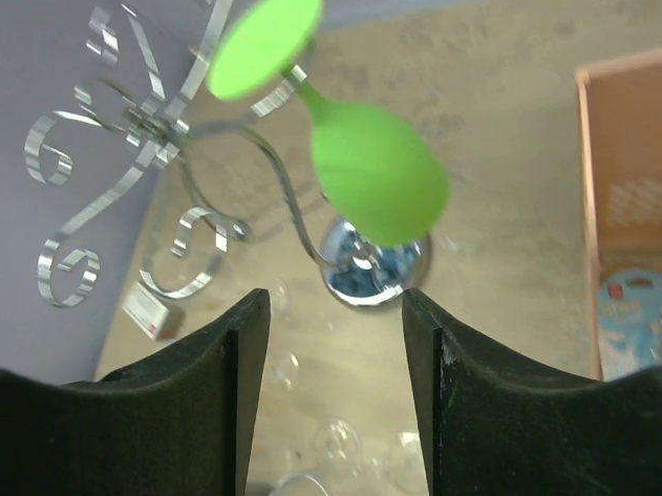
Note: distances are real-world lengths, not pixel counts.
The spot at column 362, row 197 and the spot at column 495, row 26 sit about 40.9 centimeters from each other.
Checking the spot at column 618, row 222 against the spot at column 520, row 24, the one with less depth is the spot at column 618, row 222.
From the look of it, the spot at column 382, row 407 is 47.0 centimeters from the camera.
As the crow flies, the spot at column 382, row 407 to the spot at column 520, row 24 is 50.0 centimeters.
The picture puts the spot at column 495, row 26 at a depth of 52.8 centimeters.
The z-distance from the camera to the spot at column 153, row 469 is 6.2 centimeters.
